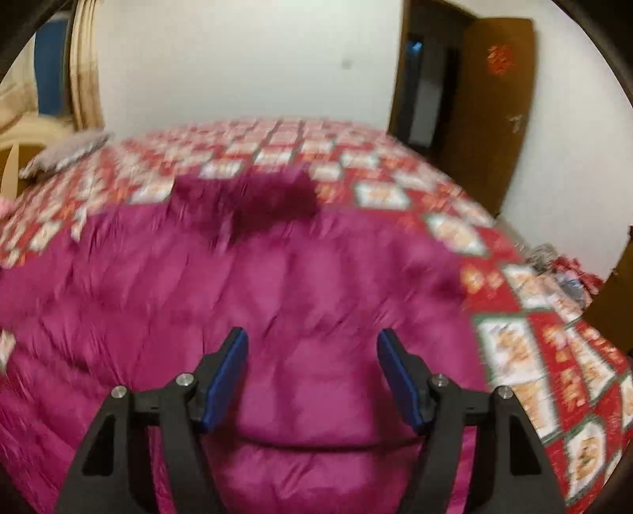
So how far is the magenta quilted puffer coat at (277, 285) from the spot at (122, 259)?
I get 162 mm.
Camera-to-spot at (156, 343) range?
It's 128 mm away.
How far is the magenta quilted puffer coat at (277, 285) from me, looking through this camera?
Depth: 175 mm.
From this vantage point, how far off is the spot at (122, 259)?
Maybe 187 mm.
